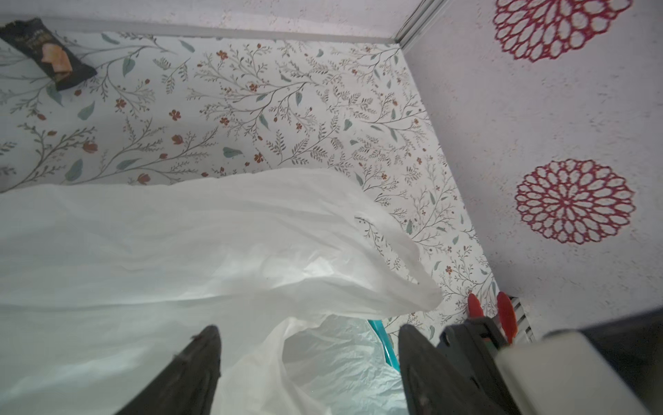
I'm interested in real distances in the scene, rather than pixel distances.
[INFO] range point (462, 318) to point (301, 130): 19.5in
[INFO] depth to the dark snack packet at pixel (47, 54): 11.2in
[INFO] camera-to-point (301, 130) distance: 16.9in
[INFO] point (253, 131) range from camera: 15.4in
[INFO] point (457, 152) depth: 25.7in
